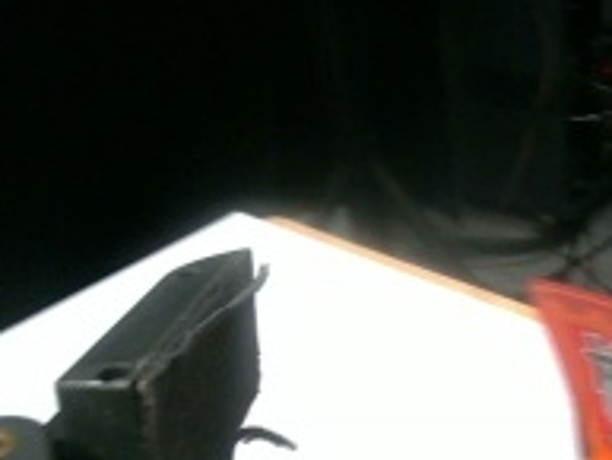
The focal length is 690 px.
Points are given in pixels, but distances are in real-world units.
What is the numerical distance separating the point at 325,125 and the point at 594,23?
875 mm

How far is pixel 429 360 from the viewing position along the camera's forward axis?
53.9cm

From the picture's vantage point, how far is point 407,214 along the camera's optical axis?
5.857 ft

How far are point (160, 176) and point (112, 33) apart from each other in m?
0.306

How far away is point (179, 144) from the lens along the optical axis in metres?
1.563

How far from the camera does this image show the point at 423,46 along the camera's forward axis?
1.579 meters

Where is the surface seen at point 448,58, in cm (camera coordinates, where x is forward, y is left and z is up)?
(160.9, -33.8, 40.3)

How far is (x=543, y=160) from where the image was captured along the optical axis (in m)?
1.672

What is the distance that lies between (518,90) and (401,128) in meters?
0.312

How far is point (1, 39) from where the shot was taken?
4.078ft

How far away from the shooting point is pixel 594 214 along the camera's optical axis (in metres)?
1.882

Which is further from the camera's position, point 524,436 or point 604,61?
point 604,61

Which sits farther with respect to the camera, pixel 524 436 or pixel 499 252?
pixel 499 252

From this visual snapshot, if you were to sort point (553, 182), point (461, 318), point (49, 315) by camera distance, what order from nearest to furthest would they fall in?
1. point (461, 318)
2. point (49, 315)
3. point (553, 182)

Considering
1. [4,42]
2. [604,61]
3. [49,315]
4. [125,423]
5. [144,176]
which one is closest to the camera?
[125,423]

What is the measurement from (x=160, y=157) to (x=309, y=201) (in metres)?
0.474

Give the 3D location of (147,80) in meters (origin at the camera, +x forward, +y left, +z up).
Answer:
(1.465, 0.308, 0.296)

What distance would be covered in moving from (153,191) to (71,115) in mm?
245

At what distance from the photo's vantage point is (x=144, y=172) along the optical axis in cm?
151.2

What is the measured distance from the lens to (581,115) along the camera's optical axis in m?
1.774

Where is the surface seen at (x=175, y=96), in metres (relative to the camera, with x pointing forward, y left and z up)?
(1.524, 0.263, 0.277)

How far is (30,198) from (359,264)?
0.851 m
